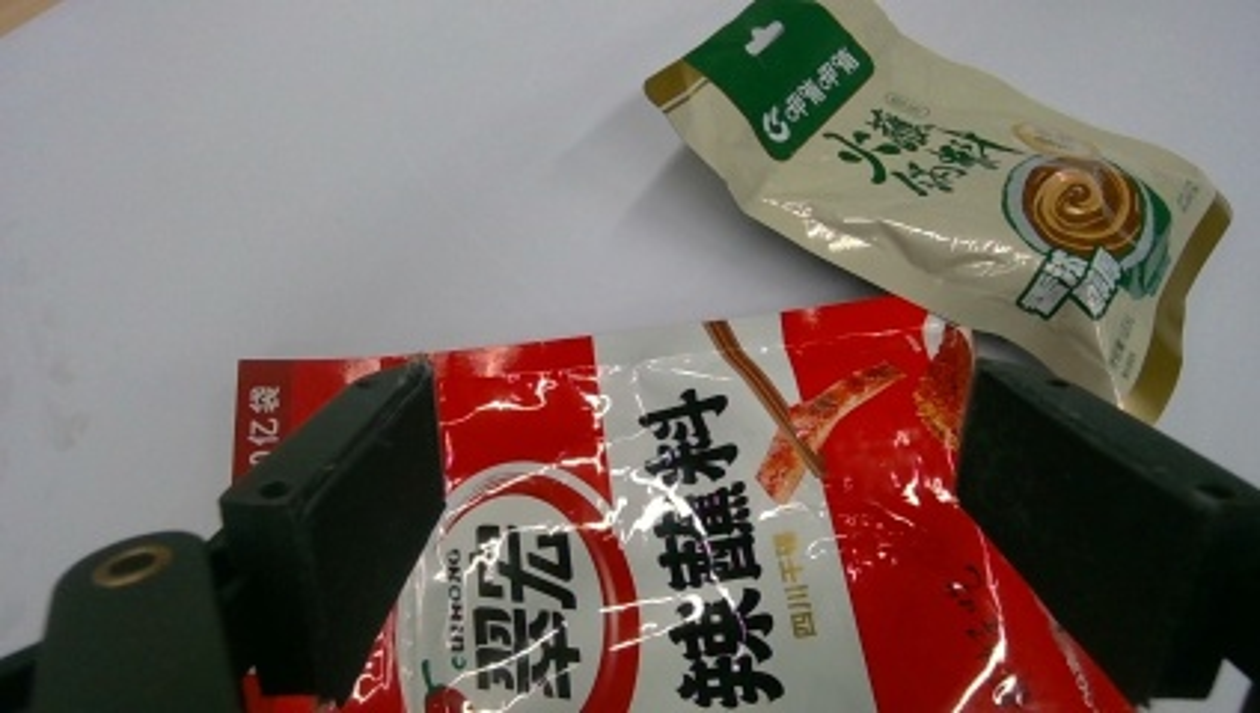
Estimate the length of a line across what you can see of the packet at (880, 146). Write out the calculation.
Physical size ≈ 17.0 cm
Edges: (693, 51), (1180, 299)
Apparent size = √((1180 - 693)² + (299 - 51)²) = 547 px
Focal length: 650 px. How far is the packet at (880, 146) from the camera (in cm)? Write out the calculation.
Depth = focal length · physical size / apparent size = 650 · 17.0 / 547 = 20.2 cm
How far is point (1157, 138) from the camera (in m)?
0.238
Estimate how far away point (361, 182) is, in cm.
23.8
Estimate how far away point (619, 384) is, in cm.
19.5
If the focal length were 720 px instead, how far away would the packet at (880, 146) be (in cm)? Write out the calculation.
Depth = focal length · physical size / apparent size = 720 · 17.0 / 547 = 22.4 cm
